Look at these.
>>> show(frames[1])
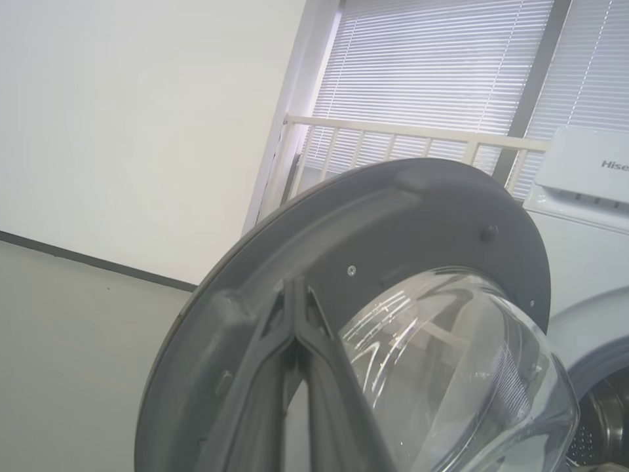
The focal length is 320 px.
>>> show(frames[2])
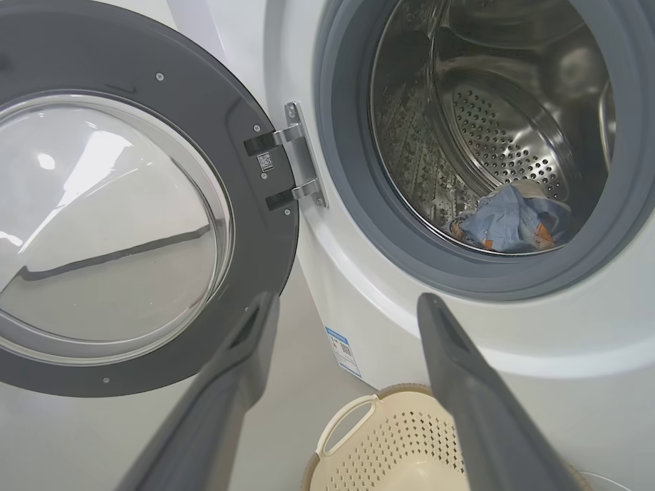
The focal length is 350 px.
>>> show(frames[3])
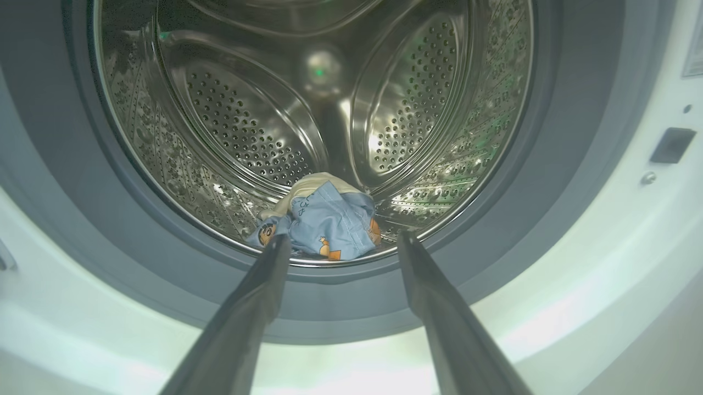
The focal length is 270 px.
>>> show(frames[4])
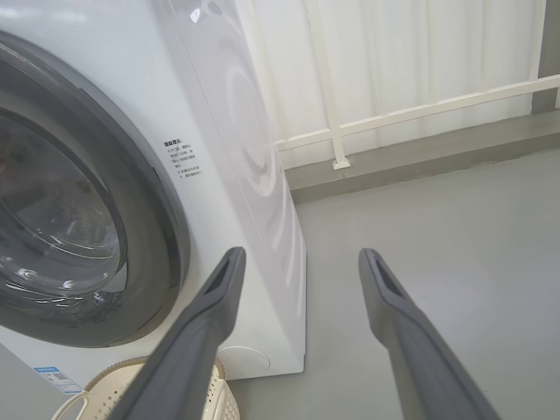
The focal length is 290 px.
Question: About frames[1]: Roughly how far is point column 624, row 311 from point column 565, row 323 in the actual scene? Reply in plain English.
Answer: Close to 6.4 centimetres.

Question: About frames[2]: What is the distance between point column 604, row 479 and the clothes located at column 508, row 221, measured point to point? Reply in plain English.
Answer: Around 26.8 centimetres, point to point.

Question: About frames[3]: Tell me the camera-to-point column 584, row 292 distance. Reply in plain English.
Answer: 19.5 centimetres, roughly.

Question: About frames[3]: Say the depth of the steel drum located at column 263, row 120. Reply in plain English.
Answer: 42.4 centimetres.

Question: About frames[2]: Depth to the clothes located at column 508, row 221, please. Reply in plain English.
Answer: 38.9 centimetres from the camera.

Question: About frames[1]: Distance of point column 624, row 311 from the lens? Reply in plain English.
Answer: Depth: 38.9 centimetres.

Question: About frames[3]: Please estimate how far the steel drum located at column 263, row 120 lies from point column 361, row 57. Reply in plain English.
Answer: 18.0 centimetres

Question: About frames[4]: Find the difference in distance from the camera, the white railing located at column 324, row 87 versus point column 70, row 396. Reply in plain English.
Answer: Roughly 35.5 centimetres.

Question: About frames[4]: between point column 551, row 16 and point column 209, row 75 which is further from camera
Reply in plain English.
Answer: The farther one is point column 551, row 16.

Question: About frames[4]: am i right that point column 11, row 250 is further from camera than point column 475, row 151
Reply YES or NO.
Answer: NO

